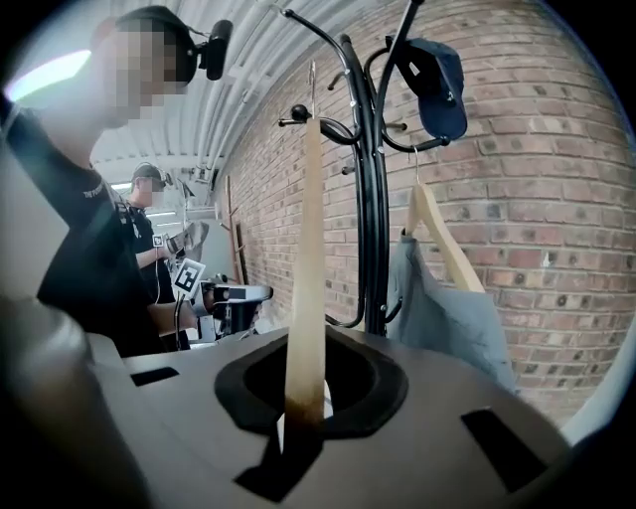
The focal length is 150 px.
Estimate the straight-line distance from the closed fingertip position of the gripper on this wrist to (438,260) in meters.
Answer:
0.46

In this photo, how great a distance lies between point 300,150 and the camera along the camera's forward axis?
0.74m

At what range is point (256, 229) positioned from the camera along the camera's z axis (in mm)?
1306

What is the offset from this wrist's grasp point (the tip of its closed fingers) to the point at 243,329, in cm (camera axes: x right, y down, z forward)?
(-13.6, 9.8, 15.3)

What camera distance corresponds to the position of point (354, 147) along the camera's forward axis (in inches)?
8.59

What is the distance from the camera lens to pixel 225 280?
0.952ft

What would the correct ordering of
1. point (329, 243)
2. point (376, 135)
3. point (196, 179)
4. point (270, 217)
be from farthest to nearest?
point (196, 179) → point (270, 217) → point (329, 243) → point (376, 135)

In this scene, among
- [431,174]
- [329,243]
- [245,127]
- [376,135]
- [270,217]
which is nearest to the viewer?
[376,135]

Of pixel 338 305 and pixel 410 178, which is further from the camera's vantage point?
pixel 338 305

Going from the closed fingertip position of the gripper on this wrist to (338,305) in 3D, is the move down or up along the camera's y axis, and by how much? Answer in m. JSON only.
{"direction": "down", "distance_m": 0.211}

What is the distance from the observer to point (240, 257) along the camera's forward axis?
173.7cm

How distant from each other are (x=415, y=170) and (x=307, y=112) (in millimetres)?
403

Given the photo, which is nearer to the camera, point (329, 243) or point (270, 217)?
point (329, 243)

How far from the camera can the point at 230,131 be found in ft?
4.34

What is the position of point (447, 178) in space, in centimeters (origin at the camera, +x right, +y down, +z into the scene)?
(37.0, -21.0, 31.9)

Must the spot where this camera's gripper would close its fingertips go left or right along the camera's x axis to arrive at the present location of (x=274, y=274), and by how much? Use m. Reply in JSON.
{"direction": "left", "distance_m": 0.330}

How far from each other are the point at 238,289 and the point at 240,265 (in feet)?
5.46

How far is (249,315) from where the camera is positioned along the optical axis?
26.5cm

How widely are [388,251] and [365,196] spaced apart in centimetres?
9.5

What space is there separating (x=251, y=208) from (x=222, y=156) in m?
1.43

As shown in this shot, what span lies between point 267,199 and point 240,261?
100.4cm

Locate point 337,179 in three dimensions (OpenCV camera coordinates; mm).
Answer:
(89, -314, 602)

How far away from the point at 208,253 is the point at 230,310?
5.037 ft

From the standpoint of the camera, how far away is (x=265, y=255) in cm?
124.4

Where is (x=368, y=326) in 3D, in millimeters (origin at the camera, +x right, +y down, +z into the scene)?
(94, 135, 251)

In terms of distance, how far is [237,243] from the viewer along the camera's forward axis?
1.62 metres
